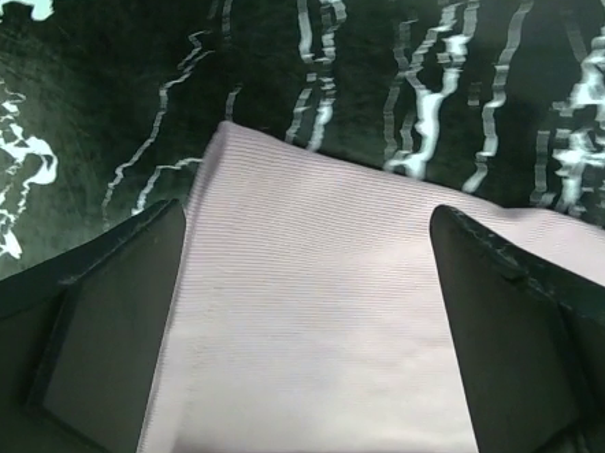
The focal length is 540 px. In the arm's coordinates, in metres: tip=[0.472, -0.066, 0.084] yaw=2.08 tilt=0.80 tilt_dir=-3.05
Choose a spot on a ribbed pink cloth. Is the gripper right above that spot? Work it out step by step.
Ribbed pink cloth: pixel (307, 356)
Spot straight below the gripper: (240, 171)
Offset right in the picture ≈ 0.031 m
Offset up in the picture ≈ -0.088 m
Picture right, in the arm's axes = (cos(yaw), sin(yaw)) = (cos(2.08), sin(2.08)) = (-0.487, 0.873)
Picture up, in the arm's axes = (-sin(yaw), cos(yaw)) = (-0.873, -0.487)
Move = offset right × picture right + offset up × picture up = 0.031 × (-0.487, 0.873) + (-0.088) × (-0.873, -0.487) = (0.062, 0.070) m
Target = tip + move = (0.472, -0.066) + (0.062, 0.070) = (0.534, 0.004) m
Length of the move = √(0.062² + 0.070²) = 0.094 m
Lined up (within 0.02 m)? 0.094 ≥ 0.02, so no
